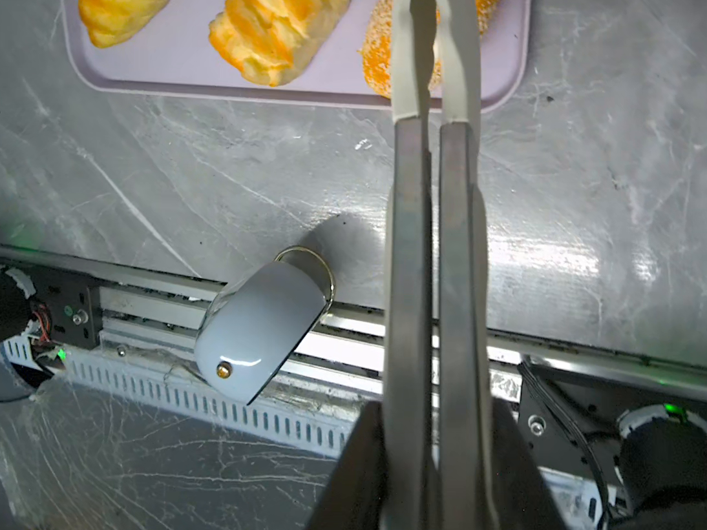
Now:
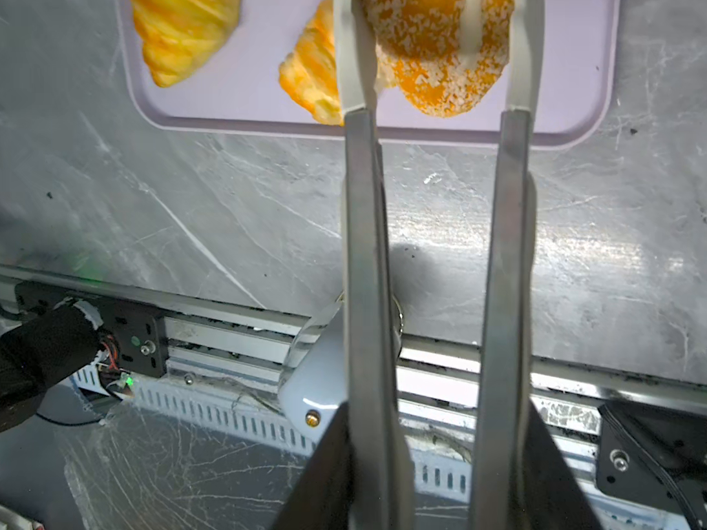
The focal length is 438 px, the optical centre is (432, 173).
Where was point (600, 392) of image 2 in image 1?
[521, 359]
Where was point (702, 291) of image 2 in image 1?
[614, 257]
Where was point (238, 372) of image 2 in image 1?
[171, 343]
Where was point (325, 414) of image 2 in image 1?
[237, 365]
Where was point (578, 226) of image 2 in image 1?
[499, 192]
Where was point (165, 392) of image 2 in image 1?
[98, 366]
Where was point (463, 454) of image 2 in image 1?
hidden
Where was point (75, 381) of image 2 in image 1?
[6, 355]
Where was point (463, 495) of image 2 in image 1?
hidden
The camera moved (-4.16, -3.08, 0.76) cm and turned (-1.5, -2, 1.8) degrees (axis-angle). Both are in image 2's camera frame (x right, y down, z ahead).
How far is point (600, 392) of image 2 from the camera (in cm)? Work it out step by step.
In image 1: (521, 359)
Lens distortion: small, but non-square pixels can throw off triangulation
Estimated depth ≈ 31.7 cm
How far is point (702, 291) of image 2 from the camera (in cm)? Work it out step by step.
In image 1: (614, 257)
Lens distortion: small
Corrected for the turn = (614, 257) rotated by (1.5, 2, -1.8) degrees = (634, 240)
Parallax in x = 634 − 702 = -68 px
Pixels from centre = 634 − 432 = 202 px
Depth = (focal length × move right − pixels from centre × move ahead) / parallax = (438 × (-4.16) − 202 × 0.76) / (-68) = (-1822.08 − 153.52) / (-68) = -1975.6 / (-68) = 29.1 cm
